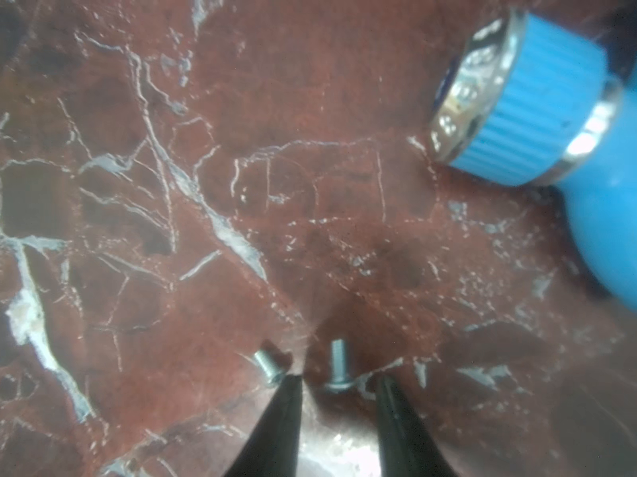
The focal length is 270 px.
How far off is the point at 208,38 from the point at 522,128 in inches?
4.94

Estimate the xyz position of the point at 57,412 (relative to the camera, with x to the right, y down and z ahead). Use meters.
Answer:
(-0.120, 0.075, 0.134)

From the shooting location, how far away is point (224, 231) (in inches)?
4.56

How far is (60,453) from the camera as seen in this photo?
0.438ft

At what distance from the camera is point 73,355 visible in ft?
0.43

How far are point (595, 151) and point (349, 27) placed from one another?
0.299ft

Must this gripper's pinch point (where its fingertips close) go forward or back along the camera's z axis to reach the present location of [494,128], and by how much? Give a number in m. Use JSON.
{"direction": "back", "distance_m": 0.034}

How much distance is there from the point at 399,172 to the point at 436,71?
3.7cm

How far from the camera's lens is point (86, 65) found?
134 millimetres

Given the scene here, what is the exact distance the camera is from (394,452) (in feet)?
0.23

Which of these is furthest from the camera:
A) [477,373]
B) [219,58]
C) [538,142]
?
[219,58]

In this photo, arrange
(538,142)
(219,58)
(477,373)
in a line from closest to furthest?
1. (538,142)
2. (477,373)
3. (219,58)

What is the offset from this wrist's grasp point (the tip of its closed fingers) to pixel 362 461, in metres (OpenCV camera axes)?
(0.009, 0.029, 0.006)

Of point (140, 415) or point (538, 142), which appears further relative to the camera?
point (140, 415)

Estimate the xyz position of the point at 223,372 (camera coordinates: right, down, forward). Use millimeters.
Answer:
(-39, 52, 115)

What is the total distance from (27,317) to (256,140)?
137 mm

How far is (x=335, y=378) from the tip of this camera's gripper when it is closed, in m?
0.009

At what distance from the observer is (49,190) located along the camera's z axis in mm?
137

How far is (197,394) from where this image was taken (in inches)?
4.64

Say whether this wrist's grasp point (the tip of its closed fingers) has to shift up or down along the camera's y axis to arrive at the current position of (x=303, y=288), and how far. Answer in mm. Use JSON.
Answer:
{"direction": "up", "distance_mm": 31}

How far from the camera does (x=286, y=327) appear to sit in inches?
4.29

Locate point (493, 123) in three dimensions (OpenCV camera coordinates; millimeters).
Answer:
(42, -26, 61)

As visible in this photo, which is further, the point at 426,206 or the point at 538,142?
the point at 426,206

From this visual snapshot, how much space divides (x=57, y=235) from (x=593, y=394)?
0.23 metres

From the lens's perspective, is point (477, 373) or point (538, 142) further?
point (477, 373)

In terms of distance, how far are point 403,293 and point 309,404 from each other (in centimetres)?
5.5

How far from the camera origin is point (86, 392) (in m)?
0.13
